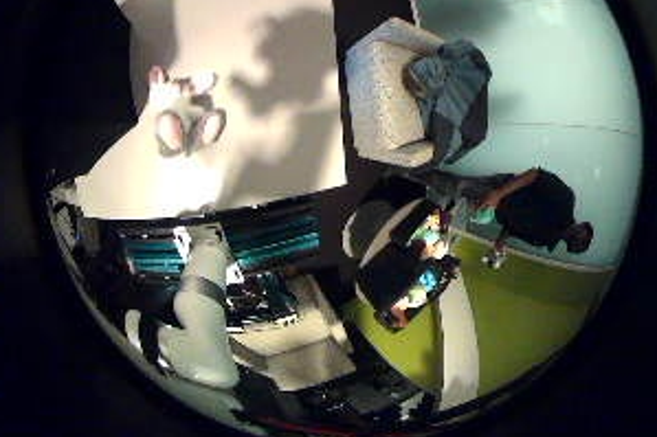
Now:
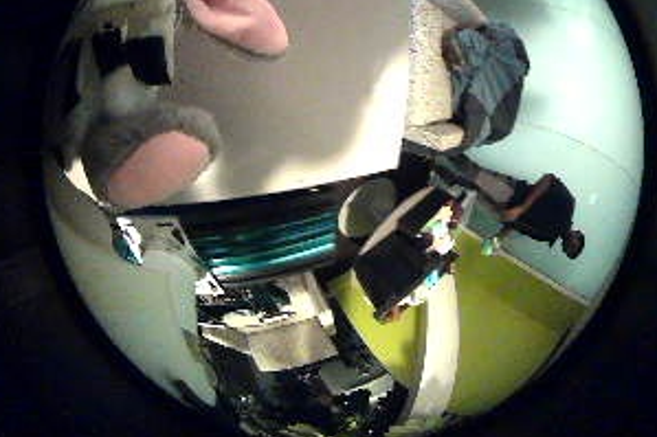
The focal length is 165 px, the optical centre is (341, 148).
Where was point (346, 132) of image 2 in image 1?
[308, 167]
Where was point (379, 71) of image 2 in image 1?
[322, 132]
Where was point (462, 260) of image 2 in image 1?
[468, 264]
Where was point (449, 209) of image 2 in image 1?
[437, 217]
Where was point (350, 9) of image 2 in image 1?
[300, 104]
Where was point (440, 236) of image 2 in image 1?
[432, 242]
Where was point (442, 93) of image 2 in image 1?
[410, 117]
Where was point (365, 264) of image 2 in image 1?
[365, 276]
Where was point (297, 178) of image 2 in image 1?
[285, 192]
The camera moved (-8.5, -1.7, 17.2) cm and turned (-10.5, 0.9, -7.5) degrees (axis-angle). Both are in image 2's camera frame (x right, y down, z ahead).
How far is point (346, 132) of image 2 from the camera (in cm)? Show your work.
Same point in image 1: (308, 167)
Lens distortion: small
Corrected for the turn = (308, 167) rotated by (10.5, -0.9, 7.5) degrees = (305, 132)
Disparity in x = 305 - 346 = -41 px
Pixels from centre = 305 - 341 = -36 px
Depth = (focal length * move right - pixels from centre * move ahead) / disparity = (165 * (-8.5) - (-36) * 17.2) / (-41) = (-1402.5 - (-619.2)) / (-41) = -783.3 / (-41) = 19.1 cm
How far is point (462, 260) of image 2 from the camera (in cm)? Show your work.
Same point in image 1: (468, 264)
Lens distortion: too large to triangulate
Estimated depth: about 119.5 cm
